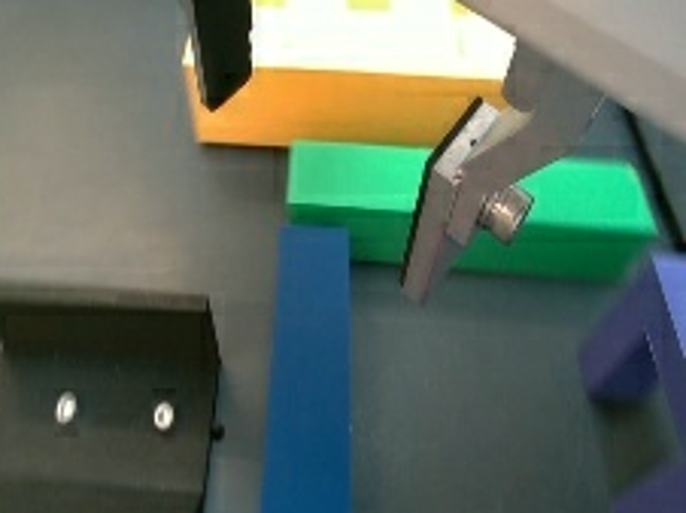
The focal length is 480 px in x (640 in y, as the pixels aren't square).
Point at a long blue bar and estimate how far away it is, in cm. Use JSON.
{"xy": [305, 432], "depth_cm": 20.4}
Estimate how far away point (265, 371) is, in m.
0.256
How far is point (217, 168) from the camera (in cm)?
32.1
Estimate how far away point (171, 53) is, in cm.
37.6
